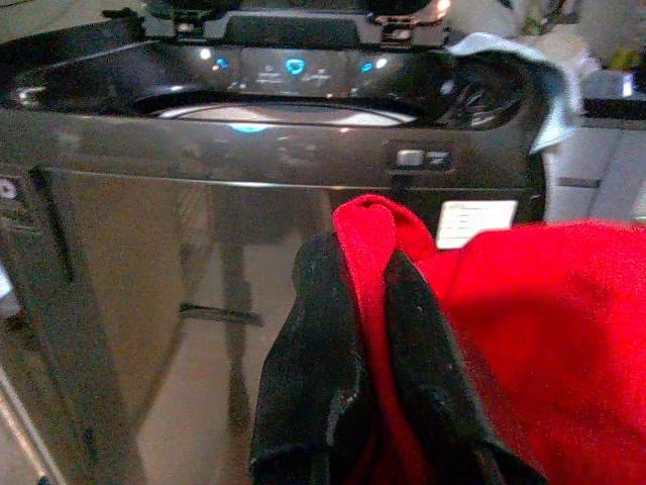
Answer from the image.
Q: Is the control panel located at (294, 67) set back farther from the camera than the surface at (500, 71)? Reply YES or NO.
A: YES
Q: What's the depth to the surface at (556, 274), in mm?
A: Close to 87 mm.
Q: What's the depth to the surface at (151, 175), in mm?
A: Somewhere near 349 mm.
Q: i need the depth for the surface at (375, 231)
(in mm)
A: The camera is 80 mm from the surface at (375, 231).
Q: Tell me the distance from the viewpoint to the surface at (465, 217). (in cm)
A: Looks like 35.1 cm.
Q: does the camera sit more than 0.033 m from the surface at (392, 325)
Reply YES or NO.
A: YES
